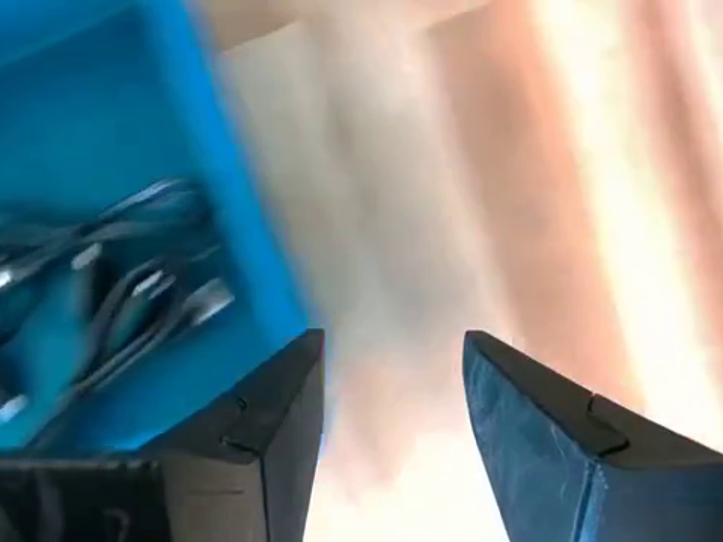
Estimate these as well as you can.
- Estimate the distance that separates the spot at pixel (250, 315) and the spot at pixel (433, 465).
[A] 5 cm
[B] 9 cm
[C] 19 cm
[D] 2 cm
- B
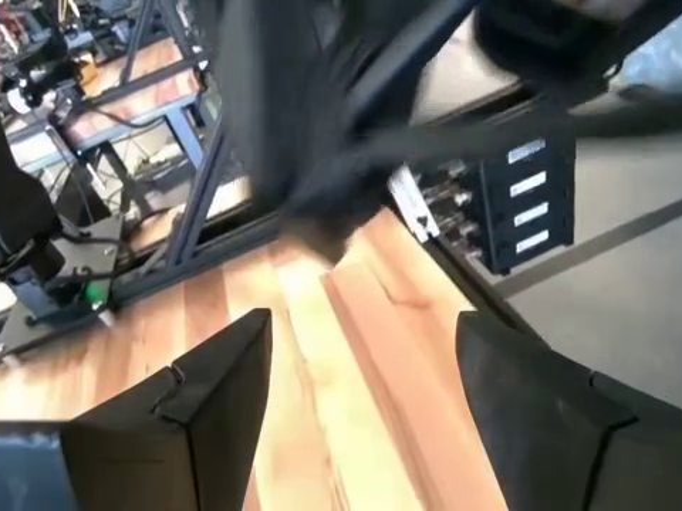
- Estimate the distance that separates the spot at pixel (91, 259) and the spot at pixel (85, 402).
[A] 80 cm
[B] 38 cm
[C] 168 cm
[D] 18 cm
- D
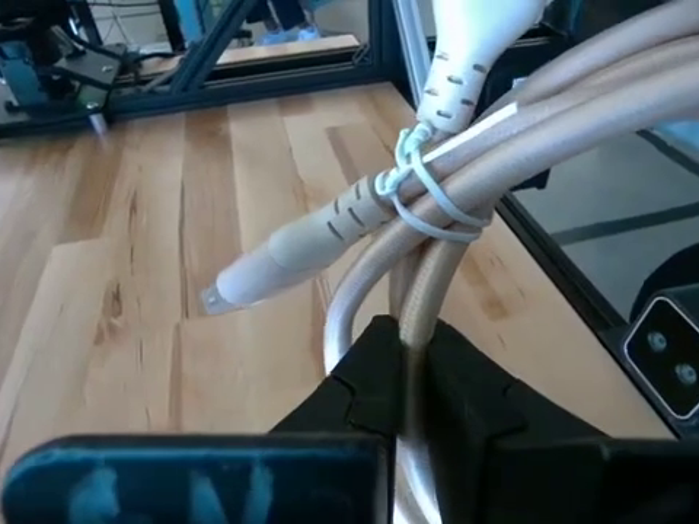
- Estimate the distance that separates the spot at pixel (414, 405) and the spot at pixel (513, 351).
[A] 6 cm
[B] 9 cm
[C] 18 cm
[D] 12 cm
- C
